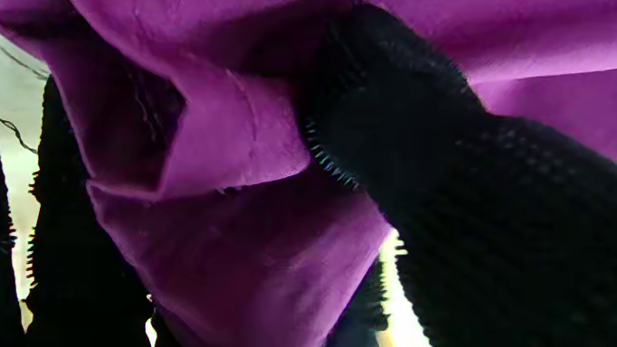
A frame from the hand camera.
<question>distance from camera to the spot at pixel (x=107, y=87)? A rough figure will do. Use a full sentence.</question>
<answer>In camera coordinates, the spot at pixel (x=107, y=87) has a depth of 8 cm.</answer>
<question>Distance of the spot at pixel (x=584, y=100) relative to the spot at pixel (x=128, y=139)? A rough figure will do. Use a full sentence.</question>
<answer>The straight-line distance between the spot at pixel (x=128, y=139) and the spot at pixel (x=584, y=100) is 12 cm.</answer>
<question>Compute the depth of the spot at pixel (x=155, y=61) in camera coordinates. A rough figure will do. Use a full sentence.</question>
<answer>The distance between the lens and the spot at pixel (x=155, y=61) is 7 cm.</answer>
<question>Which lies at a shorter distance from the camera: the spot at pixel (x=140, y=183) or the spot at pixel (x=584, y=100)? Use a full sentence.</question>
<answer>Between the spot at pixel (x=140, y=183) and the spot at pixel (x=584, y=100), the one that comes first in depth is the spot at pixel (x=140, y=183).</answer>
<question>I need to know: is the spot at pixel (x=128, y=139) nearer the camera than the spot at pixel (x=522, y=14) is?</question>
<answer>yes</answer>
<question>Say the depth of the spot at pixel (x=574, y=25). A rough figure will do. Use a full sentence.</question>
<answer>The spot at pixel (x=574, y=25) sits 11 cm from the camera.</answer>
